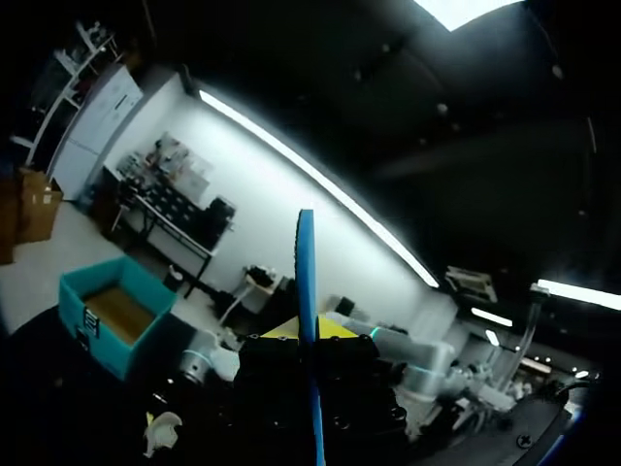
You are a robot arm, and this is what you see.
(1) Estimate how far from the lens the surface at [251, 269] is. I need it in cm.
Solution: approximately 276.0 cm
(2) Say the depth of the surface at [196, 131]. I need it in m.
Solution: approximately 2.647 m
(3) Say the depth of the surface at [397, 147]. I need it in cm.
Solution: approximately 233.4 cm
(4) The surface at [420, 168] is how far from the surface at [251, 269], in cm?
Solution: approximately 257.7 cm
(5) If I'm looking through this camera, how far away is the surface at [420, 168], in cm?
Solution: approximately 211.5 cm
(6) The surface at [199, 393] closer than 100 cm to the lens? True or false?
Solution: true
